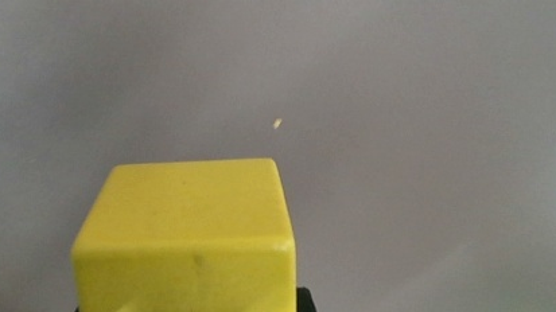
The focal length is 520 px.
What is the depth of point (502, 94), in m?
0.374
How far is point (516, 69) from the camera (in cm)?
36.6
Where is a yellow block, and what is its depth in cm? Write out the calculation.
Pixel: (183, 252)
Edges: (78, 294), (295, 284)
Span in the image = sqrt((295 - 78)^2 + (294 - 284)^2) = 217 px
Physical span ≈ 4.9 cm
Depth = focal length * physical span / span in the image = 520 * 4.9 / 217 = 11.7 cm
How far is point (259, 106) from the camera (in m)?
0.356
